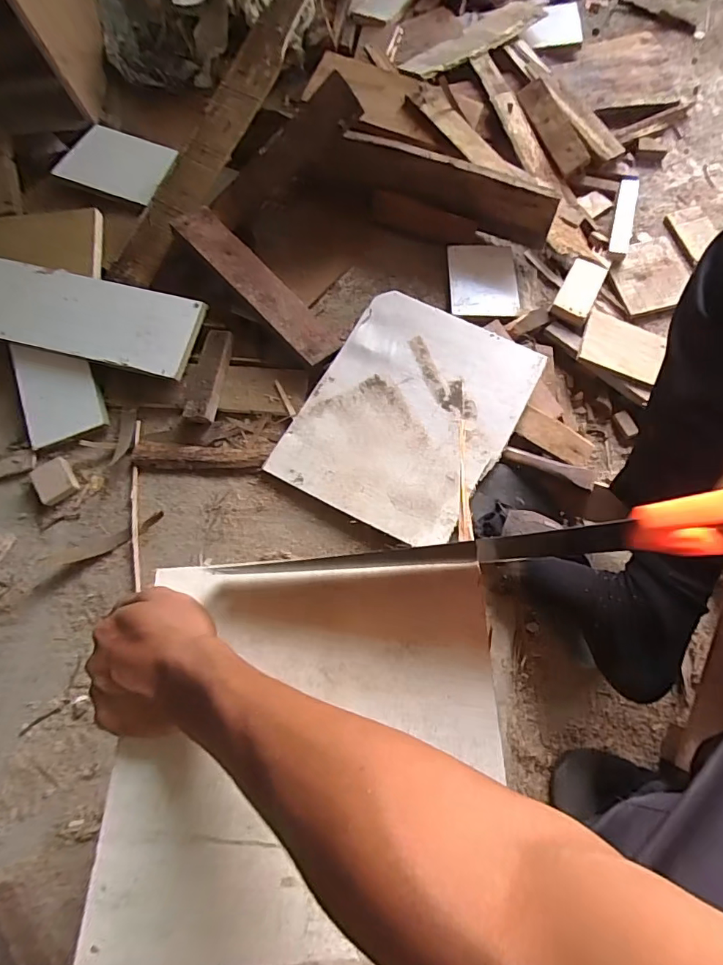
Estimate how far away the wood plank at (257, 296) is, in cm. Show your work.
Edge pixels: (185, 215), (329, 359)
Real span ≈ 29.8 cm
Span in pixels = √((329 − 185)² + (359 − 215)²) = 204 px
Focal length ≈ 480 px
Distance = focal length × real span / span in pixels = 480 × 29.8 / 204 = 70.1 cm
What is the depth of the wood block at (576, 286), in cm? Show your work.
Edge pixels: (592, 261), (566, 319)
Real span ≈ 9.9 cm
Span in pixels = √((592 − 566)² + (319 − 261)²) = 64 px
Distance = focal length × real span / span in pixels = 480 × 9.9 / 64 = 74.2 cm
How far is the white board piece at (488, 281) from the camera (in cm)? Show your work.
Edge pixels: (482, 245), (482, 318)
Real span ≈ 11.4 cm
Span in pixels = 318 − 245 = 73 px
Distance = focal length × real span / span in pixels = 480 × 11.4 / 73 = 75.0 cm
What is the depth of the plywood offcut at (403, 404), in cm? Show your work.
Edge pixels: (459, 318), (351, 518)
Real span ≈ 30.4 cm
Span in pixels = √((459 − 351)² + (518 − 318)²) = 227 px
Distance = focal length × real span / span in pixels = 480 × 30.4 / 227 = 64.3 cm
